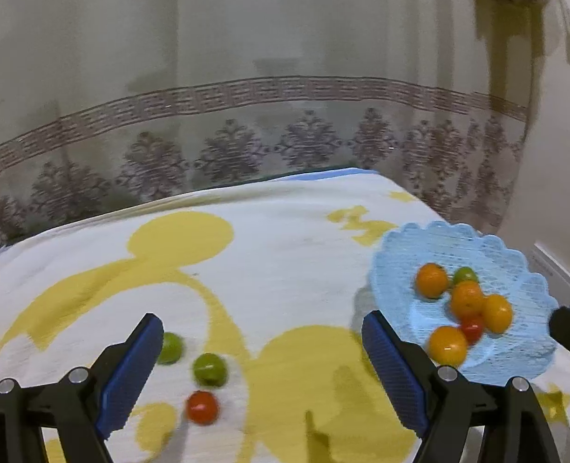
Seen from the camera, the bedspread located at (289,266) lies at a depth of 328 mm.
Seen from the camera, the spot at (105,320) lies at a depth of 252 mm.
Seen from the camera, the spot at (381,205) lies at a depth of 422 mm.
